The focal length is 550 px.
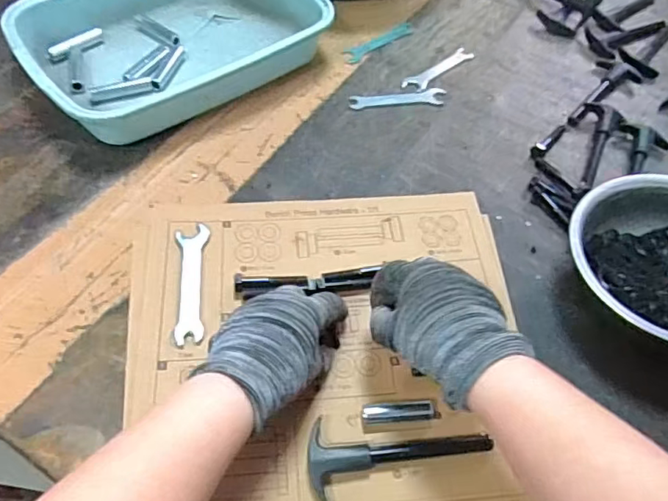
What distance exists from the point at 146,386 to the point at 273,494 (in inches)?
4.81

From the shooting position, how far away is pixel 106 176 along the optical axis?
0.550 meters

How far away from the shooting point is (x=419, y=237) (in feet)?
1.644

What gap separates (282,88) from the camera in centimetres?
64.0

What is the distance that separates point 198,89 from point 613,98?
50.0 centimetres

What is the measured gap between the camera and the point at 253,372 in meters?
0.326

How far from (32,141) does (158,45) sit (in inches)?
7.61

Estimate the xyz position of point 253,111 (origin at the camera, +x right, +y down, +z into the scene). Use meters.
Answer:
(-0.090, -0.154, 0.612)

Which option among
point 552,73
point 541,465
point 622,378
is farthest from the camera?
point 552,73

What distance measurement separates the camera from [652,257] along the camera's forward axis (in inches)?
20.37

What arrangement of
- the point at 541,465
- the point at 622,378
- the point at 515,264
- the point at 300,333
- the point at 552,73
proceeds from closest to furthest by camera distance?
the point at 541,465 < the point at 300,333 < the point at 622,378 < the point at 515,264 < the point at 552,73

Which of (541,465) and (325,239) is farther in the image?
(325,239)

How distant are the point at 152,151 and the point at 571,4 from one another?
1.969 feet

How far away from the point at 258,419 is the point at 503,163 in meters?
0.401

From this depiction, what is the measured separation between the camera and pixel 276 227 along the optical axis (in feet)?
1.642

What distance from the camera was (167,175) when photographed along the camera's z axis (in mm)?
552

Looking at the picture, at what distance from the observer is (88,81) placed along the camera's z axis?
61.8 cm

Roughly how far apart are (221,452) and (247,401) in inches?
1.21

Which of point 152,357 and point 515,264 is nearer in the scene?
point 152,357

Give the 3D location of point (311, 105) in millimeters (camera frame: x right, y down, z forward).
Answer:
(-25, -164, 624)

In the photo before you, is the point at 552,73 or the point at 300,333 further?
the point at 552,73

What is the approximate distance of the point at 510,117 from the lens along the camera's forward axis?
63.6cm

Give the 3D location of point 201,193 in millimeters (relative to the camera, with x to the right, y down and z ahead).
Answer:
(-129, -56, 539)
